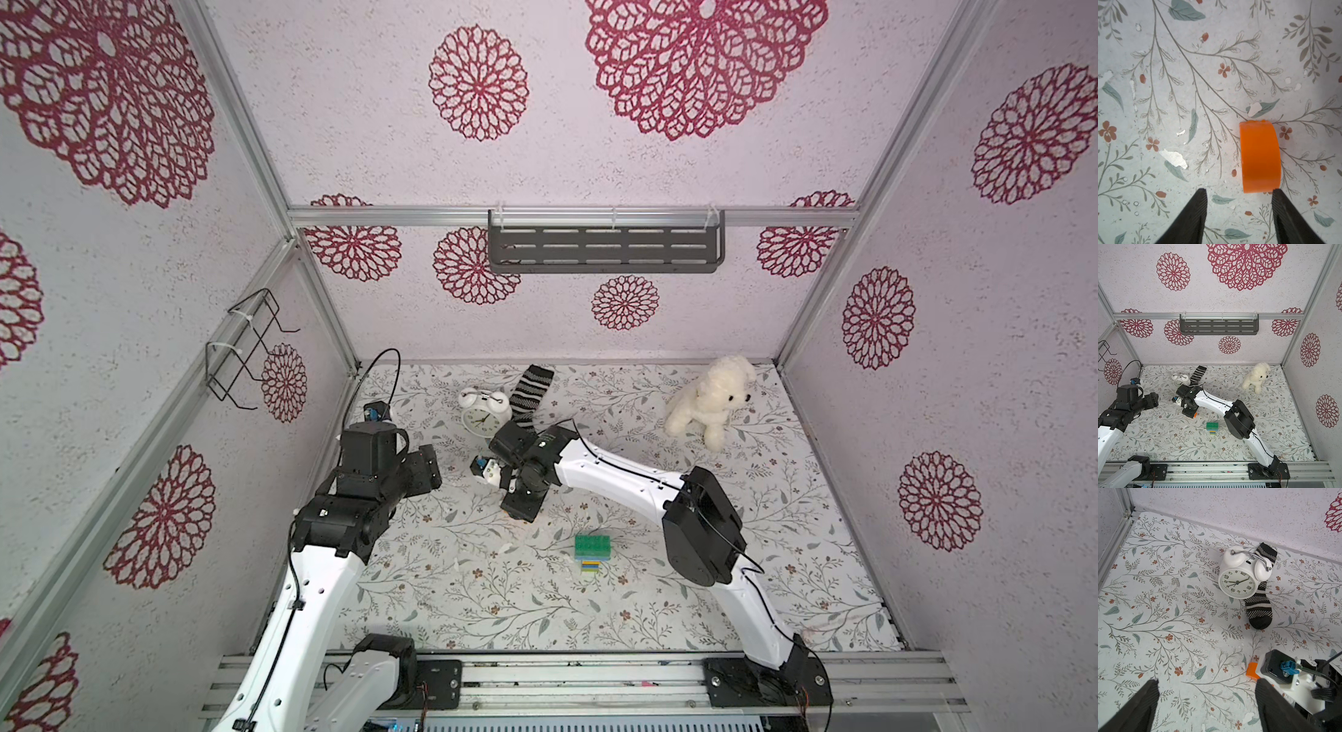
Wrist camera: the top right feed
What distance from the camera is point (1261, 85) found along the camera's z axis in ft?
0.44

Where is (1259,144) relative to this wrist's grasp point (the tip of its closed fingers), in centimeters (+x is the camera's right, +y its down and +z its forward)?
(1.9, -3.1, 1.7)

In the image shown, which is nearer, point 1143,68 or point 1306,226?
point 1306,226

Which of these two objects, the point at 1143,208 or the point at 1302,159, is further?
the point at 1143,208

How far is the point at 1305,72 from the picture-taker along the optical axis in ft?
0.42

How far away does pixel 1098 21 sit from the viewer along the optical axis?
142 mm

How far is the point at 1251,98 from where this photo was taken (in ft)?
0.45

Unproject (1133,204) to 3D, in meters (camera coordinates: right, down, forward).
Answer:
(-0.096, 0.087, 0.173)

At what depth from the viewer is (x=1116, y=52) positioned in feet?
0.48

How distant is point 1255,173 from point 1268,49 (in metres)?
0.11

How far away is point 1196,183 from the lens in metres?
0.16

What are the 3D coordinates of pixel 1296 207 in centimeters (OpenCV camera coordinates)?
(9.1, 9.3, 15.1)

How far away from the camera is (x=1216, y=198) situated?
0.526 feet

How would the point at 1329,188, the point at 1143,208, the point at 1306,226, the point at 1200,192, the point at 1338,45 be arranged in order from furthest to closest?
the point at 1143,208 > the point at 1329,188 > the point at 1338,45 > the point at 1200,192 > the point at 1306,226

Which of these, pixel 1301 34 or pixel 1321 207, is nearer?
pixel 1301 34

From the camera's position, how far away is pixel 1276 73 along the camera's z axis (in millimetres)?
130

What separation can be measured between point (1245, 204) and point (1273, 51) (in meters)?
0.16

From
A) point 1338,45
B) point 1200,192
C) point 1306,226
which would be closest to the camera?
point 1306,226

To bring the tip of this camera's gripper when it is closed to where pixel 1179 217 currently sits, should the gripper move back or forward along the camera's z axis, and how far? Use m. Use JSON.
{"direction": "back", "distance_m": 0.021}

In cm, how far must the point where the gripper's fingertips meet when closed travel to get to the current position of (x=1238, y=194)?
6.9

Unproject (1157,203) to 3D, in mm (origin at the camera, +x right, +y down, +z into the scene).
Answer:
(-70, 87, 170)

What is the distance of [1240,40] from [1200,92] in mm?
62

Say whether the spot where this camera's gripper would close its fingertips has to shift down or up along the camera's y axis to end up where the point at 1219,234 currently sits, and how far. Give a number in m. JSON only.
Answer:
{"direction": "down", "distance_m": 0.077}

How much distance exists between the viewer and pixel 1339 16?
11.5 cm

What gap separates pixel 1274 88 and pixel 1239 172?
0.305ft

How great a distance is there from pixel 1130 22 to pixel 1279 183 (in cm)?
19.1
